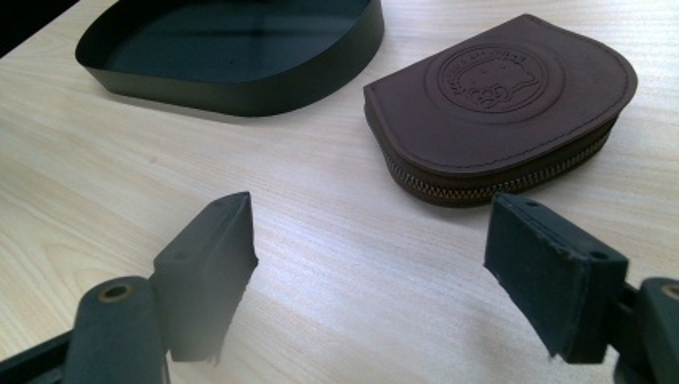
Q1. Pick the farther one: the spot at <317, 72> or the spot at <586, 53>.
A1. the spot at <317, 72>

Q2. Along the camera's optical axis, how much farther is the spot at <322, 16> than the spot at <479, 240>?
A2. 5.2 inches

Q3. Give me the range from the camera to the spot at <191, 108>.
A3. 10.2 inches

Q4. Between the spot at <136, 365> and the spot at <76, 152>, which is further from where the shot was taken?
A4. the spot at <76, 152>

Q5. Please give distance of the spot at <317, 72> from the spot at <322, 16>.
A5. 3.9 inches

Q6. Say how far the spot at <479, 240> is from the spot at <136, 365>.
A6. 5.3 inches

